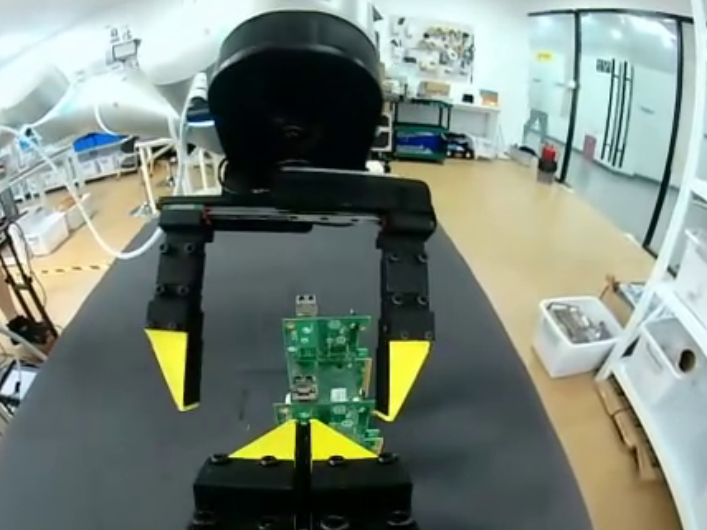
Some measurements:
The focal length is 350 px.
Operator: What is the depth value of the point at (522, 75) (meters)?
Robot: roughly 3.834 meters
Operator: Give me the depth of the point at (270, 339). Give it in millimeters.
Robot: roughly 434 millimeters
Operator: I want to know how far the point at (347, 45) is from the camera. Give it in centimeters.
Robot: roughly 10.4 centimeters
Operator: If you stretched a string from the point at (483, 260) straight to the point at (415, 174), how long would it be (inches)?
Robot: roughly 65.0 inches
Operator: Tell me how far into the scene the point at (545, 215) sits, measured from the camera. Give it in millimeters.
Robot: roughly 2734 millimeters
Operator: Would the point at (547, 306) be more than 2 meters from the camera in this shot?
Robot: nope
